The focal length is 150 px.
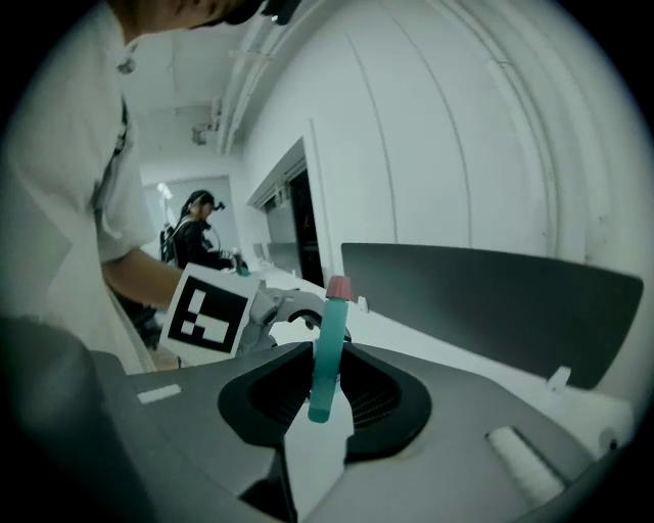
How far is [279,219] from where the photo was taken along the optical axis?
213.2 centimetres

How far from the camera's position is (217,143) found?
5.527 ft

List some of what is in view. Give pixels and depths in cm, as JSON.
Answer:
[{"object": "pink nozzle", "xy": [339, 288], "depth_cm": 10.5}]

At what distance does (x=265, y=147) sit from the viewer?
4.582 feet

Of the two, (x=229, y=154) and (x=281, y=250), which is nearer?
(x=281, y=250)

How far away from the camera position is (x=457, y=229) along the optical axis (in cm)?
43.7

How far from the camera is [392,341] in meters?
0.372

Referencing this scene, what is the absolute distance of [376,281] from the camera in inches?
18.28

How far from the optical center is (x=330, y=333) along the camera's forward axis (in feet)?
0.321

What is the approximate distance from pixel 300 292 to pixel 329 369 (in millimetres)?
101

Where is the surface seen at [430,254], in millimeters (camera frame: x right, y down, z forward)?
(232, -18, 309)

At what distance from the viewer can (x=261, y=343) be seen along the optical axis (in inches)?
5.40

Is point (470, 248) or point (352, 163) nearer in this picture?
point (470, 248)

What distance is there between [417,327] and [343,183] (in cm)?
74.0

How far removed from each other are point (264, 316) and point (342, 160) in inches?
33.33

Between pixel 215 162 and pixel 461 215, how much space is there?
3145 millimetres

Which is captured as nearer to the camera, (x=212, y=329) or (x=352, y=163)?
(x=212, y=329)

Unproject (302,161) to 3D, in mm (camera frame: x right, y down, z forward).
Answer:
(-218, -895, 1216)
